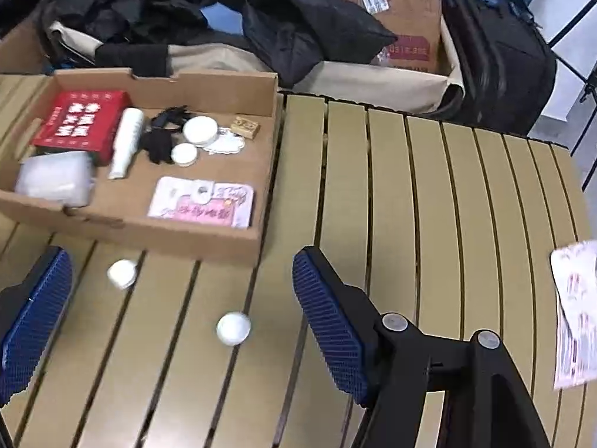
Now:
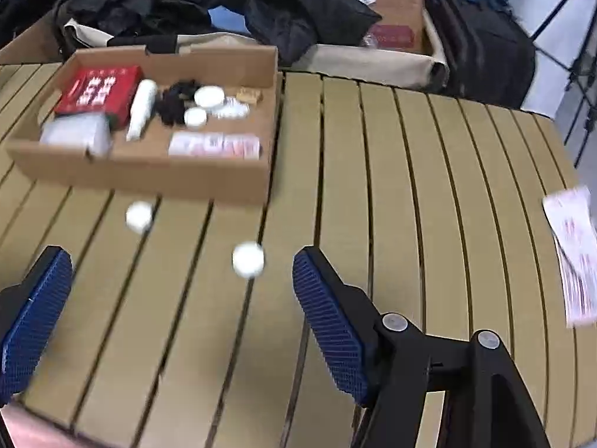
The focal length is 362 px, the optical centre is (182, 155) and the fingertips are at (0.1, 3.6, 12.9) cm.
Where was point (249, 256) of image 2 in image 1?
[234, 325]
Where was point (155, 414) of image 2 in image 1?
out of view
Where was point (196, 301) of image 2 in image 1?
[180, 363]
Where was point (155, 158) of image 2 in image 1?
[137, 212]
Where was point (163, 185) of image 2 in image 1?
[146, 240]
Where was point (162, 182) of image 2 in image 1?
[145, 237]
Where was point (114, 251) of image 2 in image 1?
[98, 308]
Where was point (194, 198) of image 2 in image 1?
[180, 254]
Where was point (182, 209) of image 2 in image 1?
[167, 264]
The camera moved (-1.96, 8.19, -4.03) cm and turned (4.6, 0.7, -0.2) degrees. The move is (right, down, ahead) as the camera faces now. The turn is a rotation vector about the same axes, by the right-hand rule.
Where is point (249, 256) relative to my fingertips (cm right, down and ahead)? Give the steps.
Same point in image 1: (234, 325)
Lens distortion: too large to triangulate
Depth ~ 32.6 cm
Right of the camera ~ 6.2 cm
Down from the camera ~ 9.5 cm
Offset = (right, down, depth) - fingertips = (6.2, 9.5, 32.6) - (0.1, 3.6, 12.9) = (6.1, 5.9, 19.7) cm
Between the fingers? no
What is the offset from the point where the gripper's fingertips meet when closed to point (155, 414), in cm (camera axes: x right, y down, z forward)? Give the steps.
Same point in image 1: out of view, so can't triangulate
Depth ~ 24.7 cm
Right of the camera ~ -2.3 cm
Down from the camera ~ 21.8 cm
Offset = (right, down, depth) - fingertips = (-2.3, 21.8, 24.7) - (0.1, 3.6, 12.9) = (-2.4, 18.2, 11.8) cm
Between the fingers? no
